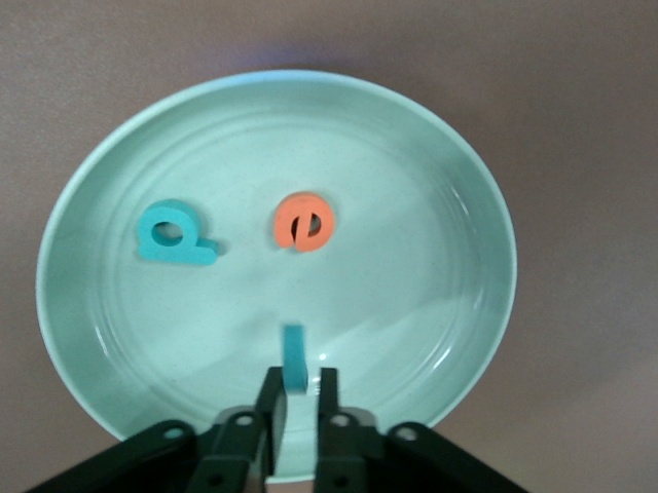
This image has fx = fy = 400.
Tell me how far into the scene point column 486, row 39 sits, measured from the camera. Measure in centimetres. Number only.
16.1
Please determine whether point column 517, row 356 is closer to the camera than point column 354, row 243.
nope
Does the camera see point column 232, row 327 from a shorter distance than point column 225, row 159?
nope
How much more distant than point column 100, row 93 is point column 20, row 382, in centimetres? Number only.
4.2
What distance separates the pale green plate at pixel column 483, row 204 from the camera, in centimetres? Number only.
16.5
